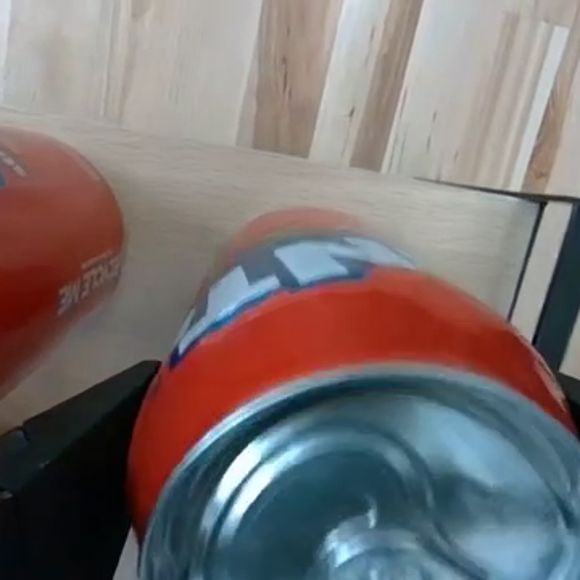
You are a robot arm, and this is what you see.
Straight-line range from the fingertips to the can at column 356, row 450: 0.04 m.
